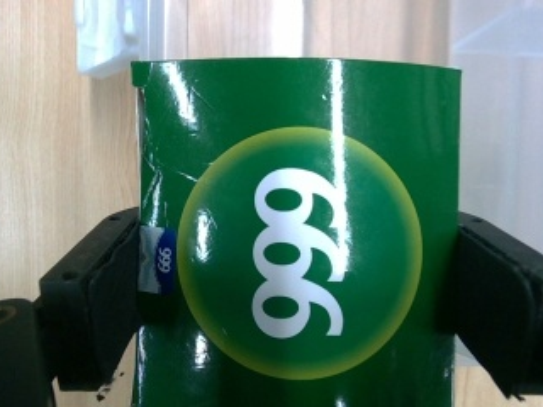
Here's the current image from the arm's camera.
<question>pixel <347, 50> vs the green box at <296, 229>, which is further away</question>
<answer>pixel <347, 50></answer>
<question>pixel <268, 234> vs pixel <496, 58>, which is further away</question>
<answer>pixel <496, 58></answer>
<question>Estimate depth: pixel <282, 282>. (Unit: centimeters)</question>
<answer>7.6cm</answer>
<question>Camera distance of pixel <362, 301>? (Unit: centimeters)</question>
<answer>7.8cm</answer>
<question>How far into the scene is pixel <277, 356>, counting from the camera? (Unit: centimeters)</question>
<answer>7.7cm</answer>
